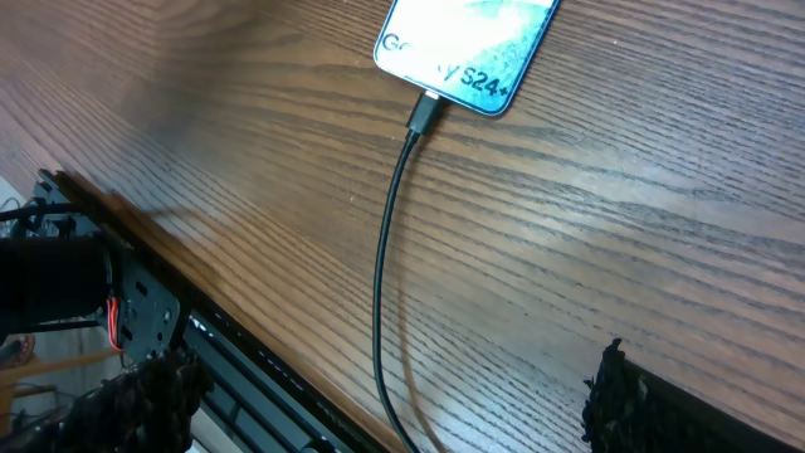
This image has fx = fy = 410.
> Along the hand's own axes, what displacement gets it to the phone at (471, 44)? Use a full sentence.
The hand-frame displacement from the fingertips to the phone at (471, 44) is 1.5in right, 2.7in up and 6.4in forward.
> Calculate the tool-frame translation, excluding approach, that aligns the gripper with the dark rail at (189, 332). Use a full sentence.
To center the dark rail at (189, 332) on the tool axis, the gripper moves 6.0in left and 4.7in down.
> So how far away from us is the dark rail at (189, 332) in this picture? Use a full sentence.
Seen from the camera, the dark rail at (189, 332) lies at a depth of 11.5in.
